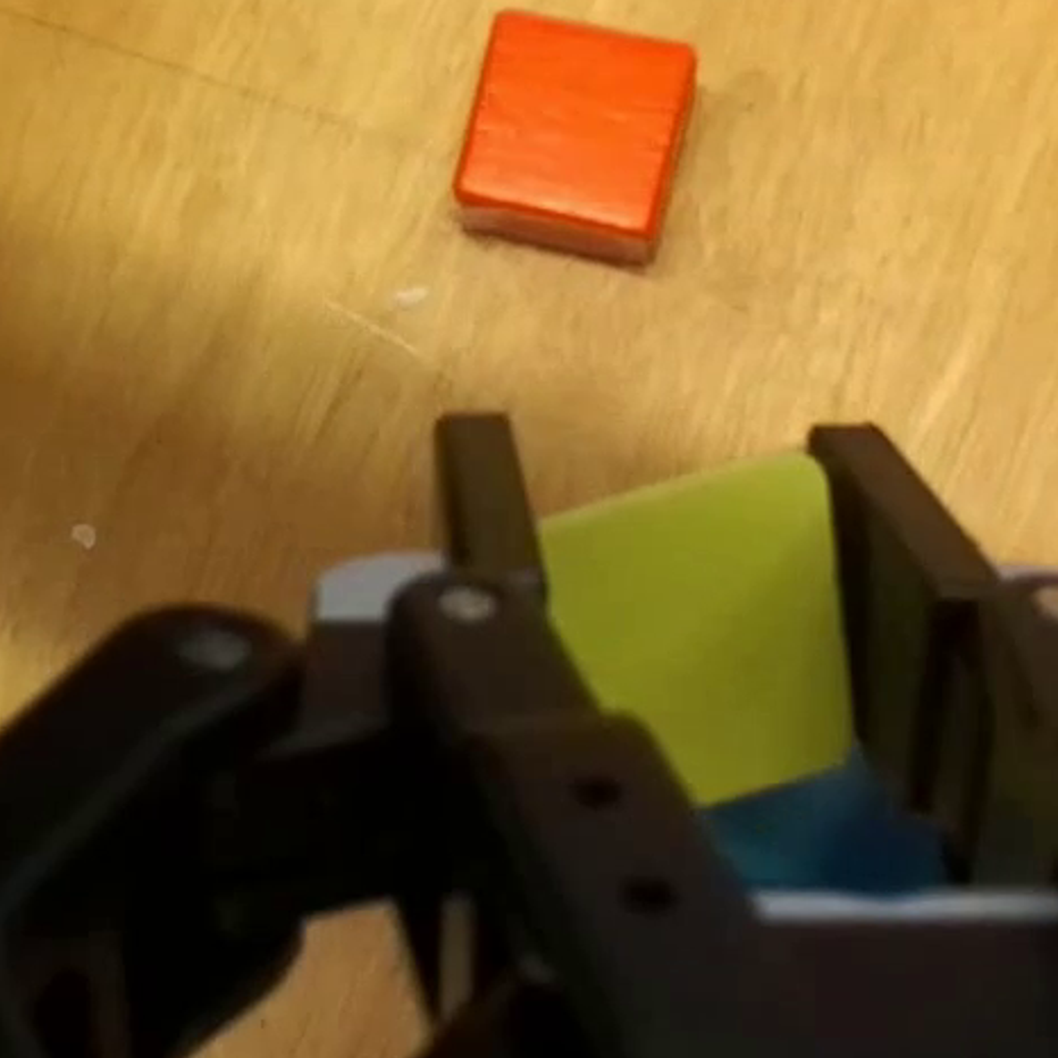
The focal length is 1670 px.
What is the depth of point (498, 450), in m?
0.156
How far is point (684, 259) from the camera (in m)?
0.318
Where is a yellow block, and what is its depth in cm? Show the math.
Position in the image: (709, 636)
Edges: (671, 479), (750, 792)
Size in pixels = √((750 - 671)² + (792 - 479)²) = 323 px
Real size ≈ 3.0 cm
Depth = focal length · real size / size in pixels = 1670 · 3.0 / 323 = 15.5 cm
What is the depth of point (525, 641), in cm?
12.1
